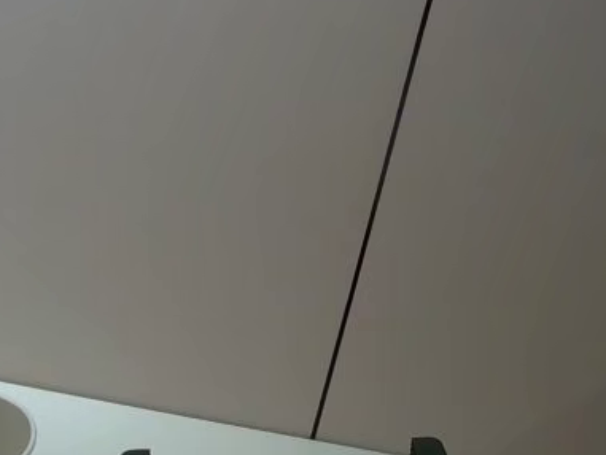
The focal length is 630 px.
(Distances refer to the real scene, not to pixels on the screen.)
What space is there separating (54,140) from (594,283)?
443 millimetres

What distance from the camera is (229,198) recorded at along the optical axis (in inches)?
19.49

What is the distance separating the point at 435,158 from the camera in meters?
0.490

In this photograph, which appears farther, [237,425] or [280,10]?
[237,425]

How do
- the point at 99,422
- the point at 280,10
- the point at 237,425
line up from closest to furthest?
the point at 280,10 → the point at 99,422 → the point at 237,425

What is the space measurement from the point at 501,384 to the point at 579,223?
150 millimetres

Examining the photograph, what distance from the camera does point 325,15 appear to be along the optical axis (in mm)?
462

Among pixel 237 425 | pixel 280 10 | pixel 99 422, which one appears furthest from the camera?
pixel 237 425

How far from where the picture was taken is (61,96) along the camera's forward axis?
47.0 centimetres

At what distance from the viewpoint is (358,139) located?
48.5cm

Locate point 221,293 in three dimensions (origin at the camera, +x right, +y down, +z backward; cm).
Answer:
(-6.8, 5.5, -51.5)

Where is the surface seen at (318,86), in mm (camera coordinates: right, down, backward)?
(11, -103, -474)

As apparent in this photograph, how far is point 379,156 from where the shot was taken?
48.9 centimetres

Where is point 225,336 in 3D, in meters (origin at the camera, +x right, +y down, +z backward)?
(-0.067, 0.093, -0.526)

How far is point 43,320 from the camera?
51.8cm

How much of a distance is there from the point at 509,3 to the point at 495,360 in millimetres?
280

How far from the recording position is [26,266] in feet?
1.657

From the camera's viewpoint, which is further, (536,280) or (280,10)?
(536,280)

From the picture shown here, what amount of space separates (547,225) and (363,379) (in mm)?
196

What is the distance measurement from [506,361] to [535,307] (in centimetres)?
5.3

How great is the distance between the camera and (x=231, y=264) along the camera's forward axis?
50.9 cm

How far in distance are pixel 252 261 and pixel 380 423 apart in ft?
0.619

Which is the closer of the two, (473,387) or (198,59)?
(198,59)
